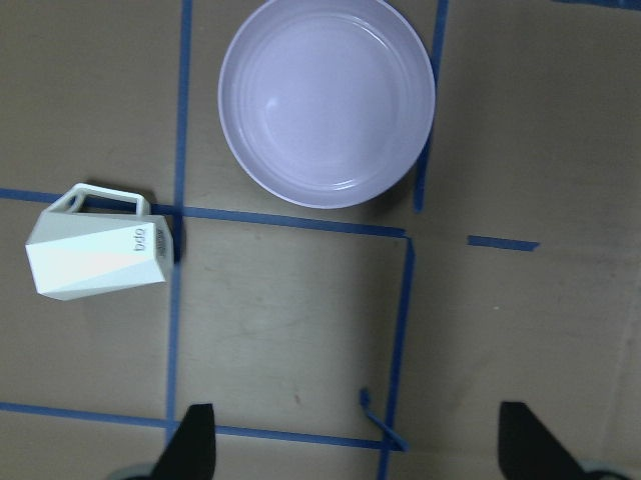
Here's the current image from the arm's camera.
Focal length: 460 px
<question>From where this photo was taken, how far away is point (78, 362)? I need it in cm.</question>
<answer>about 50.2 cm</answer>
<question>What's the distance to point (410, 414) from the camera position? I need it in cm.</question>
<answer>about 50.9 cm</answer>
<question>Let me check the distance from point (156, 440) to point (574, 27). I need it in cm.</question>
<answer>about 60.6 cm</answer>
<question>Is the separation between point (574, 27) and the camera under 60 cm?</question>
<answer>yes</answer>
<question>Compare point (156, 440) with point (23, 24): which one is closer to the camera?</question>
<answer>point (23, 24)</answer>
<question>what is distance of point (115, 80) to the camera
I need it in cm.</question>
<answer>about 44.8 cm</answer>
